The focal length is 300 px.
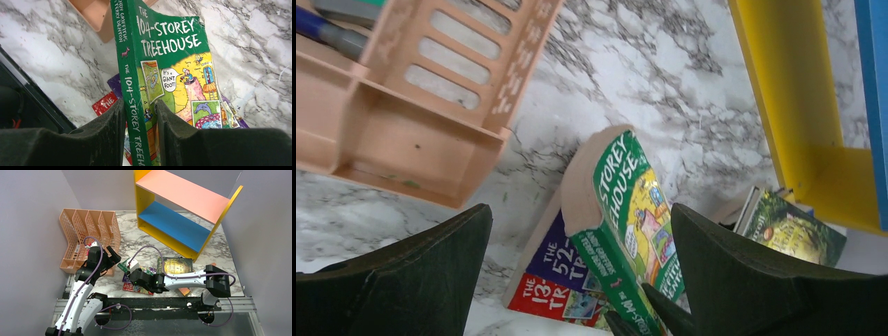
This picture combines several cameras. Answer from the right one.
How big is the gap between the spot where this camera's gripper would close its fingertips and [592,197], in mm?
47

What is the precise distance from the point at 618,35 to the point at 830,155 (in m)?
0.515

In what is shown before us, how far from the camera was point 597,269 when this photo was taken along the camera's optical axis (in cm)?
19.1

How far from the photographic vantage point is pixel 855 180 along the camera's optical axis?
1.718 feet

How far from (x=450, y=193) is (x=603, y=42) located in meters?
0.212

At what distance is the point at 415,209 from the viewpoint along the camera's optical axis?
252 millimetres

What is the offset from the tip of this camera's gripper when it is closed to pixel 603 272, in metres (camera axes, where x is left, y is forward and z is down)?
(-0.013, 0.044, 0.046)

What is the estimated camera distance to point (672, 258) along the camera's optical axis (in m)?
0.312

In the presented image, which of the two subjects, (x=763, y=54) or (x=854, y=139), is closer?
(x=763, y=54)

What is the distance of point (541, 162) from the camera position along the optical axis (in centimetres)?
30.2

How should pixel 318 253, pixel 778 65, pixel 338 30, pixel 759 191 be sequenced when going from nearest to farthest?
1. pixel 338 30
2. pixel 318 253
3. pixel 759 191
4. pixel 778 65

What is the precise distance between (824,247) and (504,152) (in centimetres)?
43.9

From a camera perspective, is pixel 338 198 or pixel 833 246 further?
pixel 833 246

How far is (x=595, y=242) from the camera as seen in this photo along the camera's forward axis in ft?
0.591

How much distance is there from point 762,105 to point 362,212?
50.8 centimetres

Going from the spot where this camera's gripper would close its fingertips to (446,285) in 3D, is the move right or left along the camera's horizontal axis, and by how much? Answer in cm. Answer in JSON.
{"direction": "left", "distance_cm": 4.3}

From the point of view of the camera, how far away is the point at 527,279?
29.2cm

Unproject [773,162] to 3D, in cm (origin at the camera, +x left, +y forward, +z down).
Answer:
(-30.1, 50.6, -1.5)

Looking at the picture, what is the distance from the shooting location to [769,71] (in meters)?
0.447

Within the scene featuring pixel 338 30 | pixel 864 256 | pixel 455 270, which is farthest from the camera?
pixel 864 256

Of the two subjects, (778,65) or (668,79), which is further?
(778,65)

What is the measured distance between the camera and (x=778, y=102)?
47.0cm

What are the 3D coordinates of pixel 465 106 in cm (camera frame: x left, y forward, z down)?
(11.1, 25.9, -5.6)

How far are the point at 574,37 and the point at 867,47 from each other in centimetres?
31.1

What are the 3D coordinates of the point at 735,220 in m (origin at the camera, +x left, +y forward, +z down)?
(-0.194, 0.415, 0.067)

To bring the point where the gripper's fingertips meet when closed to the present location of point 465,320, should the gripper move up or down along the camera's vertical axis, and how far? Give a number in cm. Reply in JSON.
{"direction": "down", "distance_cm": 4.0}

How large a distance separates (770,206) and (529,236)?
0.895 feet
